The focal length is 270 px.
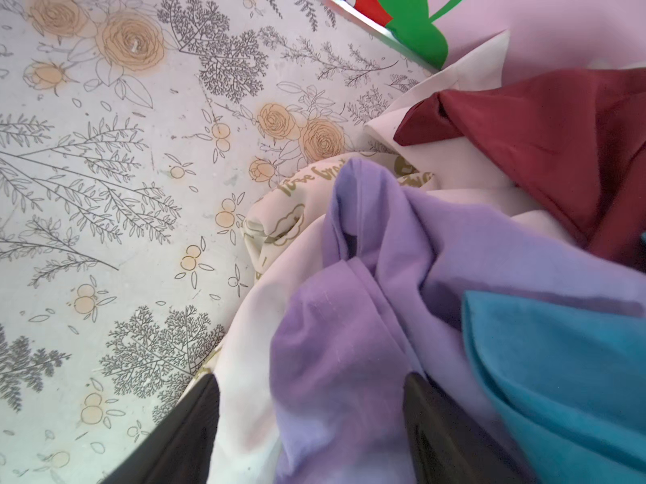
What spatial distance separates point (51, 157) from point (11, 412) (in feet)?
0.45

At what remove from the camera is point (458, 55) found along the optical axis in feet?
0.93

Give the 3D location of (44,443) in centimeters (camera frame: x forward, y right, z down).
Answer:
(14.7, -15.6, 10.6)

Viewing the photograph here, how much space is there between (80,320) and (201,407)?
134 mm

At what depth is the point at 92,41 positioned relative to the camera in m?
0.17

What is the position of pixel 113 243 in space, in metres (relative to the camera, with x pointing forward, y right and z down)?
(0.166, -0.132, 0.001)

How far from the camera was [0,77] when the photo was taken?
5.93 inches

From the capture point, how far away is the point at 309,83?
0.737ft

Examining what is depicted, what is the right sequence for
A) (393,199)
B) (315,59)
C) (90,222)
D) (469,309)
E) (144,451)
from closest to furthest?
1. (144,451)
2. (469,309)
3. (393,199)
4. (90,222)
5. (315,59)

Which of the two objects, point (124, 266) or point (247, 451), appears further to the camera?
point (124, 266)

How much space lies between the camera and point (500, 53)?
0.26 metres

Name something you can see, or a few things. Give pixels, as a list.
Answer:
- cloth (348, 335)

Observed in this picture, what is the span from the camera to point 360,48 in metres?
0.25

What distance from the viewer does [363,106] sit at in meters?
0.24

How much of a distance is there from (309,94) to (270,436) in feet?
0.74

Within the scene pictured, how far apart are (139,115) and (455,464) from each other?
0.23 meters

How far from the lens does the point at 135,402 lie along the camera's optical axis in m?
0.16

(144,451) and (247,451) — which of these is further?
(247,451)
